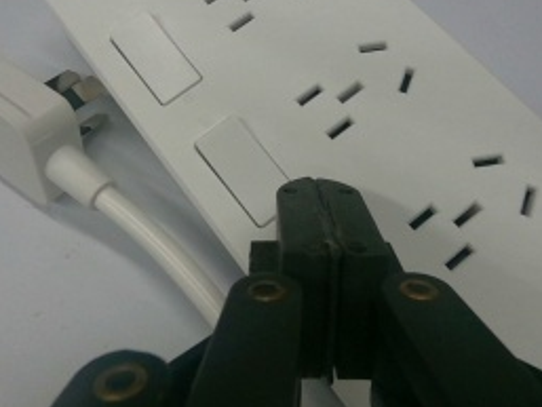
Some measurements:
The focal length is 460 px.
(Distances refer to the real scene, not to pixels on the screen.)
How far do you reckon the spot at (393, 129) is from the spot at (22, 39)? 13.8 cm
i need the depth for the spot at (433, 353) 5.9 cm
what is distance between the spot at (433, 353) and the spot at (5, 249) 13.3 cm
Estimate the extra distance from the camera to the spot at (22, 39) compared with the spot at (5, 249). 2.3 cm
How much further from the camera does the spot at (393, 129) appear to be than the spot at (117, 357)? 5.7 cm
